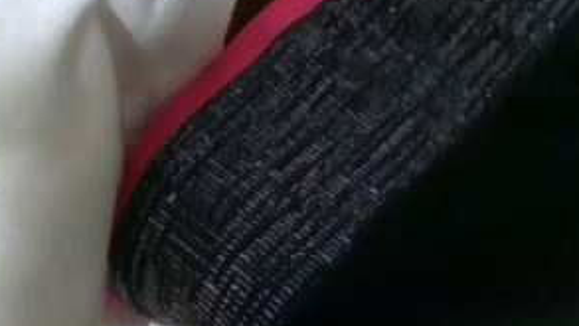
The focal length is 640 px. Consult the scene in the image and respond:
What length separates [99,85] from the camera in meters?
0.11

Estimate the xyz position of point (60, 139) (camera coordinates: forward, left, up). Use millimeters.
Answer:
(105, 38, 4)

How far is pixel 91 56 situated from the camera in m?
0.11

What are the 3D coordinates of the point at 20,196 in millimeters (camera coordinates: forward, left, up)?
(100, 43, -5)

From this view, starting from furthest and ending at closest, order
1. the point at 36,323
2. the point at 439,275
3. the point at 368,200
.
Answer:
the point at 439,275 > the point at 368,200 > the point at 36,323

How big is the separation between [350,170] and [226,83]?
0.098ft

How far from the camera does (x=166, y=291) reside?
0.12 m

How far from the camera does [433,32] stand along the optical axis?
13.2cm

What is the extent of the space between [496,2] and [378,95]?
0.107ft

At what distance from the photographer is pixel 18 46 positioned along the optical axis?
9.9cm

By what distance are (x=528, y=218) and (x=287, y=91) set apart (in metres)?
0.07

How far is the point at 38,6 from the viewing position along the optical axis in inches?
3.96

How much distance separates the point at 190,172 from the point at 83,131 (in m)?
0.02

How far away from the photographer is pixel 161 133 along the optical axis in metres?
0.12

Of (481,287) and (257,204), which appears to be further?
(481,287)

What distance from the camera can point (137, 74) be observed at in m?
0.12

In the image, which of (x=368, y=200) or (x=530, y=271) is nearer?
(x=368, y=200)

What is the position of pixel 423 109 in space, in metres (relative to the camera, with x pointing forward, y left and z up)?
(0.132, -0.027, 0.011)

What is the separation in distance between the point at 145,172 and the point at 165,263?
18mm

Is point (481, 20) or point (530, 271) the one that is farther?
point (530, 271)

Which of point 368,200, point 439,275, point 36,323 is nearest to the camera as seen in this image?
point 36,323

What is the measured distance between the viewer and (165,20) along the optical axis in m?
0.11

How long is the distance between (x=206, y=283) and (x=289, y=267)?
0.053ft
